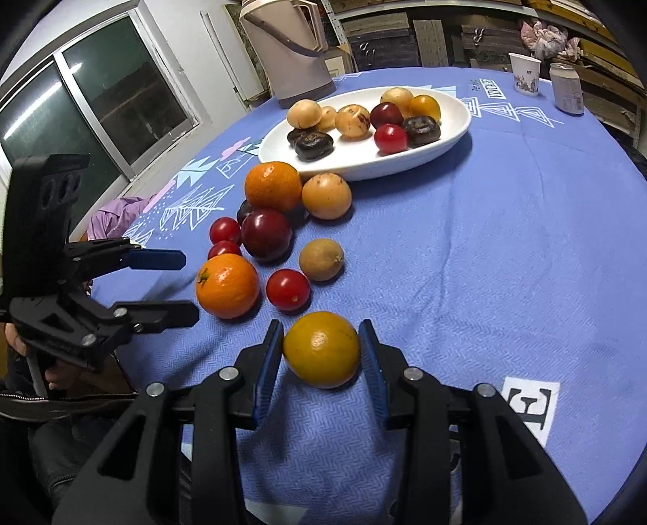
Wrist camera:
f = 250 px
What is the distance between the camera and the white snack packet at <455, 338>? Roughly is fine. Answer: I can't see the white snack packet here.
